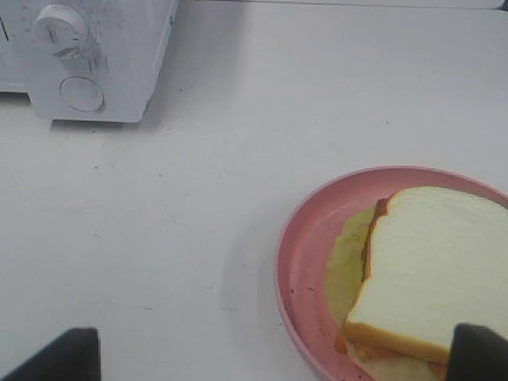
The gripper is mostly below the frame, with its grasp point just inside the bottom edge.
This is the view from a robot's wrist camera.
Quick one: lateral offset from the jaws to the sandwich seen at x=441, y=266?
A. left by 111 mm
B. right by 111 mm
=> B.
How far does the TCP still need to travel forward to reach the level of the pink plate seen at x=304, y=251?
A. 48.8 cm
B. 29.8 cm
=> B.
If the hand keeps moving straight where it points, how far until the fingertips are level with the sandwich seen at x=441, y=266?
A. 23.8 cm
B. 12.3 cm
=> A.
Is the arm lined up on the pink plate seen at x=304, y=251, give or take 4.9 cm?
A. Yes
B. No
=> B.
